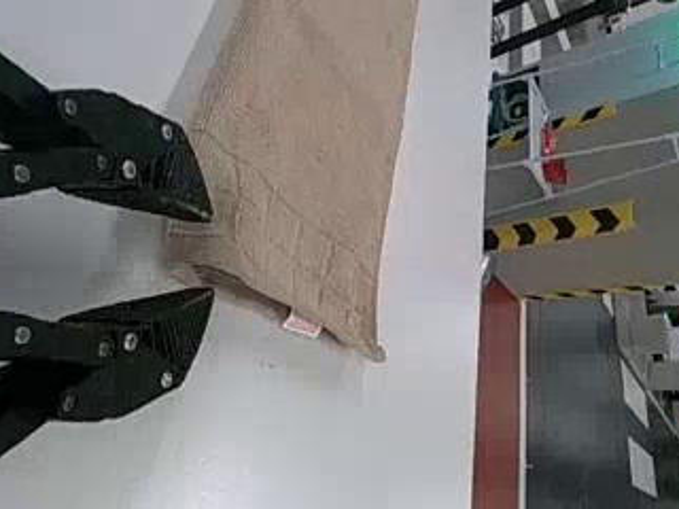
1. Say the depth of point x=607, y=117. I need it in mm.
2243 mm.
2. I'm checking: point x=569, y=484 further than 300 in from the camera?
No.
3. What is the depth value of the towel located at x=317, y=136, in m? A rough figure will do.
0.32 m.
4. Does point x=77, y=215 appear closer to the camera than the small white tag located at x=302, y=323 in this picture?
Yes.
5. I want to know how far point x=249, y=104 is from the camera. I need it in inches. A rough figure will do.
11 in.
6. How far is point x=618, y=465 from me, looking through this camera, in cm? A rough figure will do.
470 cm.
